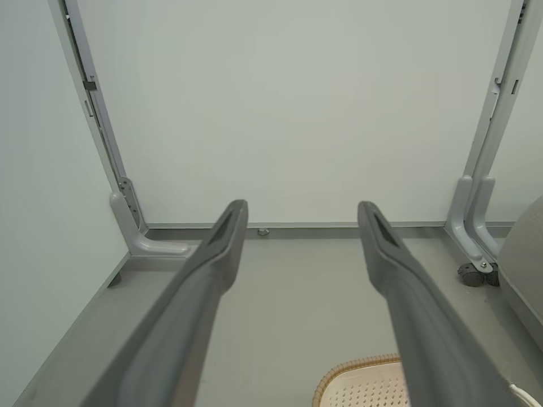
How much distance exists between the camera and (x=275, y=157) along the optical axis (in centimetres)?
79.7

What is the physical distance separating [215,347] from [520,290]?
0.693 m

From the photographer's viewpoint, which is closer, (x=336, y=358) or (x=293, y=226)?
(x=336, y=358)

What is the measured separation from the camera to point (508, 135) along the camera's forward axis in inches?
27.84

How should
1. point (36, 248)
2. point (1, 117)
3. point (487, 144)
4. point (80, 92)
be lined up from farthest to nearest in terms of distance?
point (487, 144)
point (80, 92)
point (36, 248)
point (1, 117)

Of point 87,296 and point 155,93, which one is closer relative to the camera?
point 87,296

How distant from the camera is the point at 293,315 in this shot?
692 mm

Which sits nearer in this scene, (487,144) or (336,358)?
(336,358)

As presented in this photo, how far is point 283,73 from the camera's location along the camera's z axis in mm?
692

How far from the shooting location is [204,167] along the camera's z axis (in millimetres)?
829

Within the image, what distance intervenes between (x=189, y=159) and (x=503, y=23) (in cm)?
86.4

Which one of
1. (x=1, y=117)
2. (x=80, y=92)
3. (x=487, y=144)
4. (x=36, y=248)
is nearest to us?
(x=1, y=117)

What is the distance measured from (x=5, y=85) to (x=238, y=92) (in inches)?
17.52

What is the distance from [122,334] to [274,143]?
0.619 metres

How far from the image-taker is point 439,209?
833mm

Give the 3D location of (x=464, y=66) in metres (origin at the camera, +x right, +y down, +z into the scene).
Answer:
(0.477, -0.340, 0.644)

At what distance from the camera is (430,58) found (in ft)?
2.110

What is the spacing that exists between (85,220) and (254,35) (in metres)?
0.577

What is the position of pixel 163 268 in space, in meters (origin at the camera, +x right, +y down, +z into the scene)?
(-0.329, 0.200, 0.868)

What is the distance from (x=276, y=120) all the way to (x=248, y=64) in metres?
0.149

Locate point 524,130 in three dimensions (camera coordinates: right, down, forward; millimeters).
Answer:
(700, -206, 695)

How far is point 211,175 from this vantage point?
0.842m

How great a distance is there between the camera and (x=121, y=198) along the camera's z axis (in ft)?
2.484
